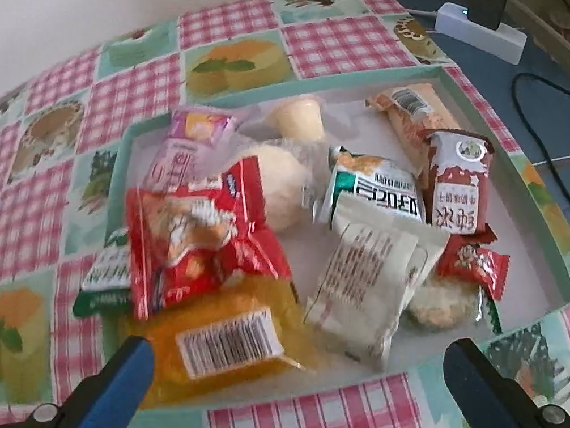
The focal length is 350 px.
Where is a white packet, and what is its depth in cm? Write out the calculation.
Location: (382, 258)
Opposite edges: (340, 350), (394, 215)
Size in pixels = sqrt((394 - 340)**2 + (350 - 215)**2) = 145 px
True size ~ 7.9 cm
Distance from the camera = focal length * true size / size in pixels = 350 * 7.9 / 145 = 19.1 cm
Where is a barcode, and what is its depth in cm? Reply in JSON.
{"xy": [244, 339], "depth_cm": 16.4}
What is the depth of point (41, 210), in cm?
27.6
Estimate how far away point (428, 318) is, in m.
0.181
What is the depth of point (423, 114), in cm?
23.0
